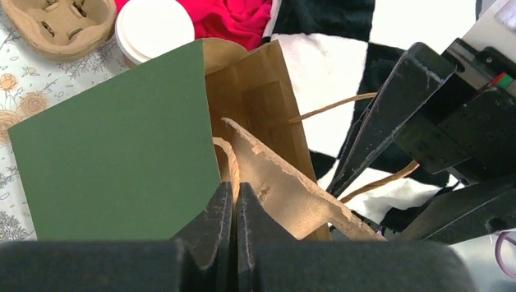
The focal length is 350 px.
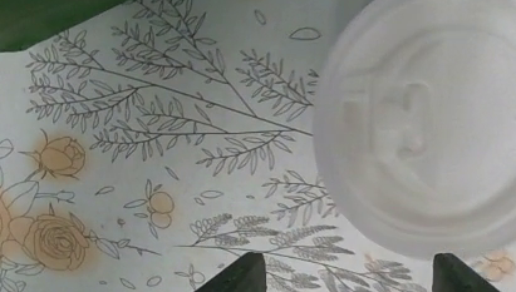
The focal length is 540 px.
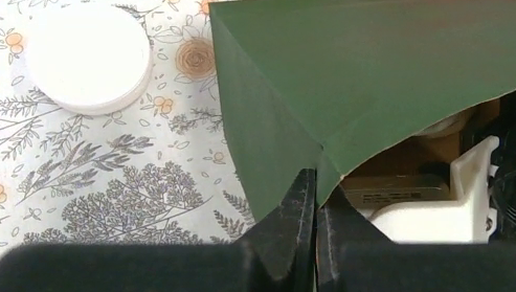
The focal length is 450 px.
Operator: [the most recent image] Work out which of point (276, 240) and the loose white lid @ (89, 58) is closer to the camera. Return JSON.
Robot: {"result": "point (276, 240)"}
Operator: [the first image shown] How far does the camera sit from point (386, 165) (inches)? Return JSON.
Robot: {"result_in": 17.7}
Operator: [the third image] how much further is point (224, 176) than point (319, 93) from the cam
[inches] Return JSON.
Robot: {"result_in": 9.6}
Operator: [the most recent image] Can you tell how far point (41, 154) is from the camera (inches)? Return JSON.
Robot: {"result_in": 15.8}
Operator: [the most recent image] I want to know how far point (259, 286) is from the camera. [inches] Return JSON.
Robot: {"result_in": 1.6}
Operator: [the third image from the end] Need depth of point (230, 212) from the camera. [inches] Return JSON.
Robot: {"result_in": 4.2}
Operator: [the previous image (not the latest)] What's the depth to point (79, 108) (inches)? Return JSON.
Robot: {"result_in": 9.3}
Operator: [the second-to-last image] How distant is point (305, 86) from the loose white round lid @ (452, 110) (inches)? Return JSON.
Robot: {"result_in": 2.4}
